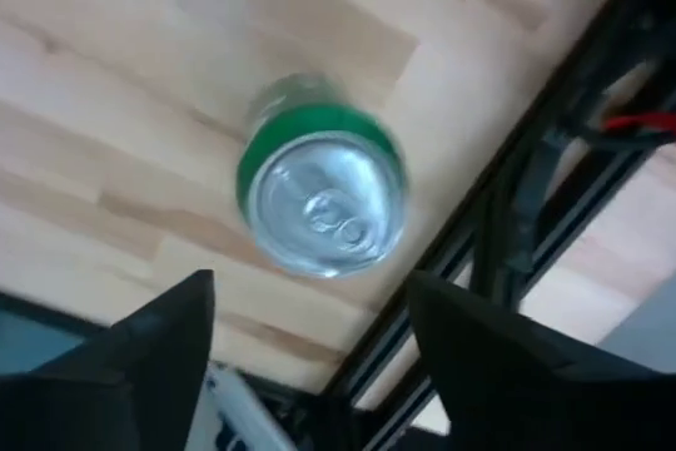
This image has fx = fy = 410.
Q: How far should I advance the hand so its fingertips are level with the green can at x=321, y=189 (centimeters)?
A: Around 3.5 cm forward.
